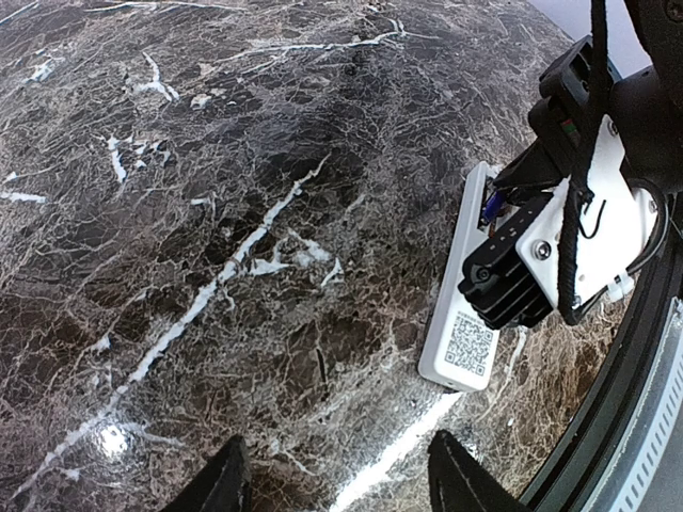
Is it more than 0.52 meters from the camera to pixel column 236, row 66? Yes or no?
no
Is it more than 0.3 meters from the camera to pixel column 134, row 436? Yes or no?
no
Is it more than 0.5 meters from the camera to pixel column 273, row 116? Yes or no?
no
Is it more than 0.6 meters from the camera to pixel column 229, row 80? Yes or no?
no
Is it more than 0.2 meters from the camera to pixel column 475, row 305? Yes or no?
no
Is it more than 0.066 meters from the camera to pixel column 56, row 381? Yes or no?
yes
